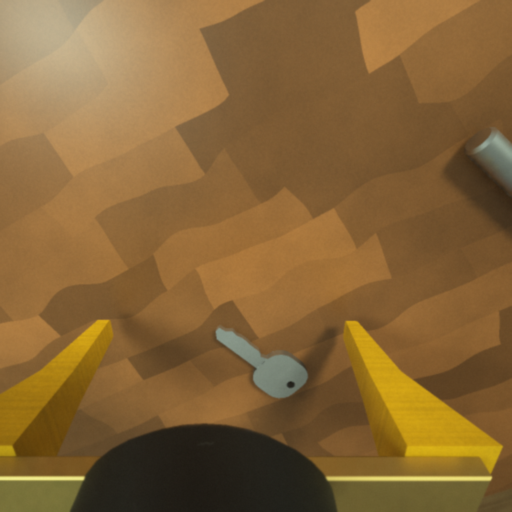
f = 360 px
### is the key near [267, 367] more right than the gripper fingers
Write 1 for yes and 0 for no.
1

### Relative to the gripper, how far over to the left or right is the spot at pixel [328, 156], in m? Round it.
0.04 m to the right to line up with the spot at pixel [328, 156].

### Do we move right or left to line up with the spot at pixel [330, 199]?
The spot at pixel [330, 199]? right.

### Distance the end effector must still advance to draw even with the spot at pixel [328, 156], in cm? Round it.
1 cm from the fingertips.

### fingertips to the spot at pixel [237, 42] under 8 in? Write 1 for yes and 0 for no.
1

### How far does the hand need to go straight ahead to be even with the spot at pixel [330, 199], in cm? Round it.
1 cm more.

